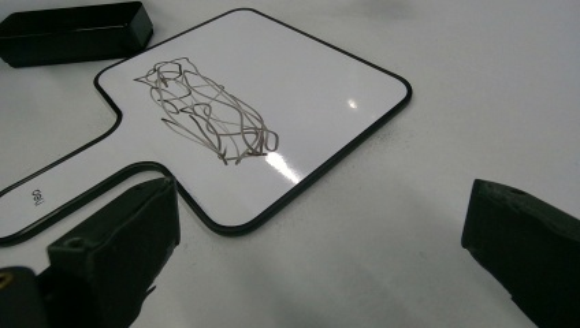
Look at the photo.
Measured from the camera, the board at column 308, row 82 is 214 millimetres away.
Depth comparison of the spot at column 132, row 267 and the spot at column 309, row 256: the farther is the spot at column 309, row 256.
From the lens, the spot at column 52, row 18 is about 265 millimetres away.
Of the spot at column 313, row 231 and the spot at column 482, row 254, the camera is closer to the spot at column 482, row 254.
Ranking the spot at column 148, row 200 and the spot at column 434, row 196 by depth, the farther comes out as the spot at column 434, row 196.
